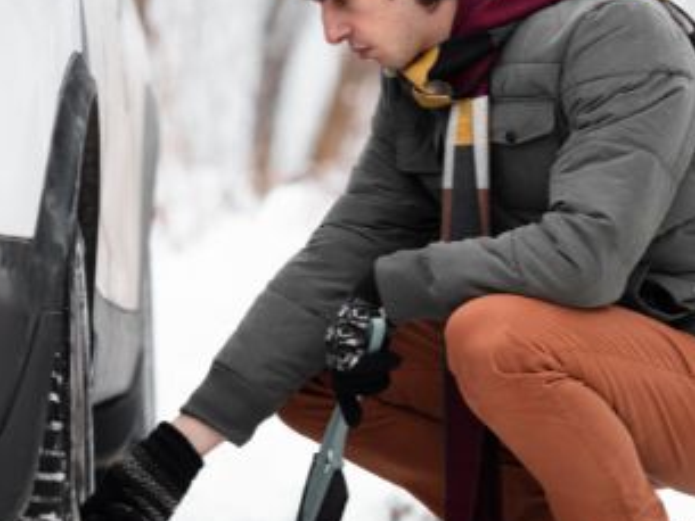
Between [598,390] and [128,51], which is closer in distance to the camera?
[598,390]

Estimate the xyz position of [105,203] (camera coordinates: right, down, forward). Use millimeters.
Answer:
(-345, -81, 6825)

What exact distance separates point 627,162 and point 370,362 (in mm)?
516

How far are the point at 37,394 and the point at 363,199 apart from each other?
2.15 m

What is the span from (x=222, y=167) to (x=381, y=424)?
16746 mm

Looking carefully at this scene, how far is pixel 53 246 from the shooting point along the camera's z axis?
5.30 metres

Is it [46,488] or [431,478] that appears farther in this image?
[431,478]

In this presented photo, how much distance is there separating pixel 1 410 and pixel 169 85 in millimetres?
15711

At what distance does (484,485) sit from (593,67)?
0.72 metres

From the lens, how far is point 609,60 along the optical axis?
660cm

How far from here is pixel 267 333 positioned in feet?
23.0

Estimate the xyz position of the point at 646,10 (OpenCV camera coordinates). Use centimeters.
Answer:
(42, -35, 669)

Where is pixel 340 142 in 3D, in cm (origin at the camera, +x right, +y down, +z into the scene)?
(-4, -68, 2755)

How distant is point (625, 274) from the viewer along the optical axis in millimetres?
6575

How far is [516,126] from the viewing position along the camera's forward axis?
268 inches

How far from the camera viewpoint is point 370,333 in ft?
22.0

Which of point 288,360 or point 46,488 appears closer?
point 46,488

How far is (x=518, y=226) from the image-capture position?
23.1 ft

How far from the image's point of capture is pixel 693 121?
21.9ft

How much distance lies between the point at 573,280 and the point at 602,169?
16 cm

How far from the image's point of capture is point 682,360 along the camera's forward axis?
6.86 meters
